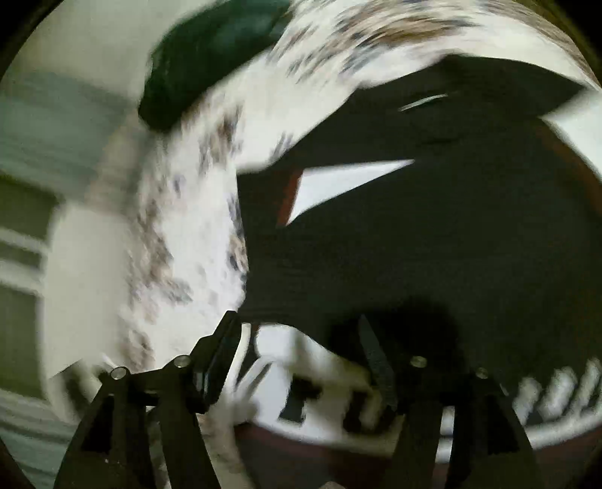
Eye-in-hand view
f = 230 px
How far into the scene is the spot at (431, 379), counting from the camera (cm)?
6.3 cm
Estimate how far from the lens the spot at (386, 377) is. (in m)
0.073 m
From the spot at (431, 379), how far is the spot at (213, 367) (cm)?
8.1 cm
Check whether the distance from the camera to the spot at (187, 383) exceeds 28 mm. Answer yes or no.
Yes
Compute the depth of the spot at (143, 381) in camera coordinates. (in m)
0.064 m
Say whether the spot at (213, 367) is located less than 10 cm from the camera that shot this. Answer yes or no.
Yes
